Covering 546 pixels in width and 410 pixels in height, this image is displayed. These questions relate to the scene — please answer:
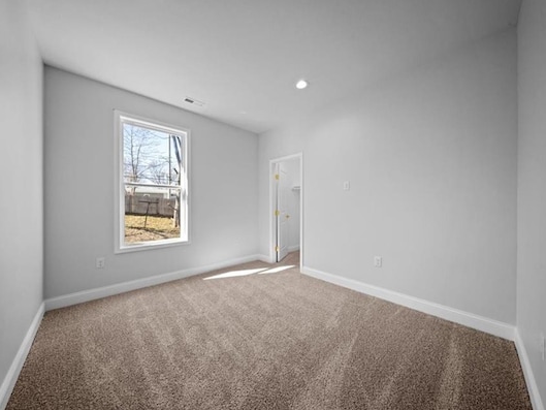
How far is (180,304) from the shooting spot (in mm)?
2612

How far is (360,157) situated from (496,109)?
4.23 ft

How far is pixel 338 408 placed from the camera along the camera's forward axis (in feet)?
4.24

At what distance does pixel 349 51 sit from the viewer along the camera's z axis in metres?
2.31

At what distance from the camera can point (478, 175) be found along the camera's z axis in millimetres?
2177

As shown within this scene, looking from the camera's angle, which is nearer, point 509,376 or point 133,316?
point 509,376

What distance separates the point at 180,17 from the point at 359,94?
224 cm

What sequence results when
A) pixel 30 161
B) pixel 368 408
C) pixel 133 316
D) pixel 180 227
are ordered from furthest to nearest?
pixel 180 227 → pixel 133 316 → pixel 30 161 → pixel 368 408

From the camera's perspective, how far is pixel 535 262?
148 cm

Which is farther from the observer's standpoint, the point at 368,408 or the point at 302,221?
the point at 302,221

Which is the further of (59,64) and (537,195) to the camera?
(59,64)

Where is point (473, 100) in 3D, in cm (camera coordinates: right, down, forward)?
(187, -97, 221)

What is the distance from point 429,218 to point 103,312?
362cm

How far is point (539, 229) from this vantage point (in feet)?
4.63

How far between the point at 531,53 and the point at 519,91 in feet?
1.37

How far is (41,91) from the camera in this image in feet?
7.65

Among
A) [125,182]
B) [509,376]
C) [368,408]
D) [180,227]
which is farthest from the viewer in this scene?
[180,227]

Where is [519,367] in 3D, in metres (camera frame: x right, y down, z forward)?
(1.74, 1.15, 1.64)

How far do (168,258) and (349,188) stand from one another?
282cm

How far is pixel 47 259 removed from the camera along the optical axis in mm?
2439

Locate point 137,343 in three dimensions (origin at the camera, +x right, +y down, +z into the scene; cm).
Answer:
(-114, 116, 187)

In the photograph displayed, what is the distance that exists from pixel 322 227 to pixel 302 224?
15.3 inches

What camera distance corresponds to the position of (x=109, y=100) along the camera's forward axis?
288 cm
